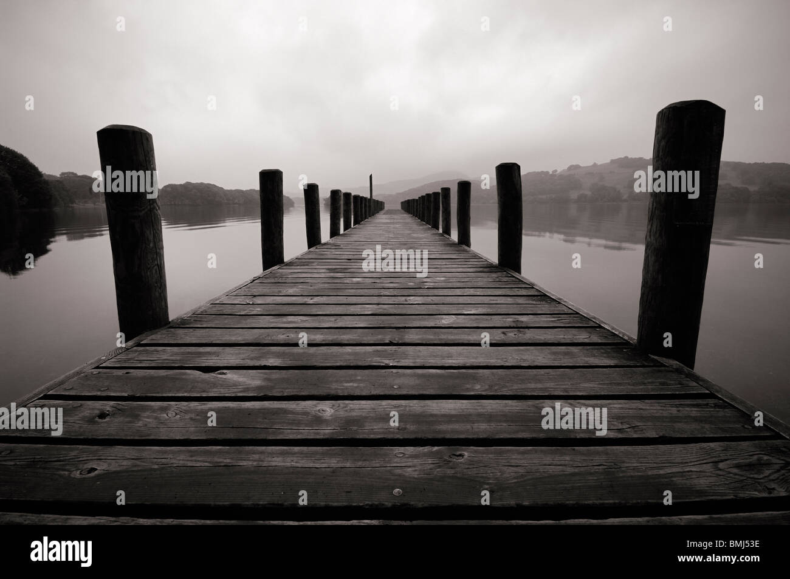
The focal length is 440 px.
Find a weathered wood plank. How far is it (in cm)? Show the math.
Position in the image: (409, 418)
Edges: (0, 434), (774, 434)
Span in the image = 774 - 0 = 774 px
Actual span ≈ 153.4 cm
Depth = focal length * actual span / span in the image = 440 * 153.4 / 774 = 87.2 cm
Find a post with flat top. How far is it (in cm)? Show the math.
Position in the image: (679, 228)
Edges: (665, 356), (691, 100)
Span in the image = sqrt((691 - 665)^2 + (356 - 100)^2) = 257 px
Actual span ≈ 65.3 cm
Depth = focal length * actual span / span in the image = 440 * 65.3 / 257 = 111.8 cm
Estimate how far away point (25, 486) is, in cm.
71.1
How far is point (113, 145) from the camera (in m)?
1.253
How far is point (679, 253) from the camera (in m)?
1.117
